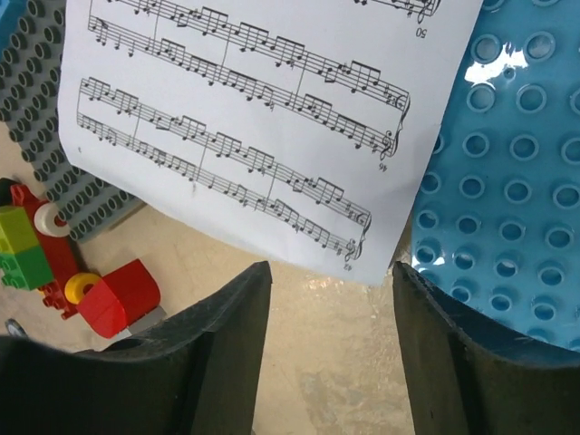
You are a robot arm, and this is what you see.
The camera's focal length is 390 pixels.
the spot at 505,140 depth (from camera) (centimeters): 13.1
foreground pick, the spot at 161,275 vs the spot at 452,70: spot at 452,70
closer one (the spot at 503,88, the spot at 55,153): spot at 503,88
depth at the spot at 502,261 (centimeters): 14.7
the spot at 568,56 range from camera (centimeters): 11.3
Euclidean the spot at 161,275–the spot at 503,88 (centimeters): 26.3
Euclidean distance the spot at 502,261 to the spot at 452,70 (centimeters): 7.6
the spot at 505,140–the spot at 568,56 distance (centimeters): 3.1
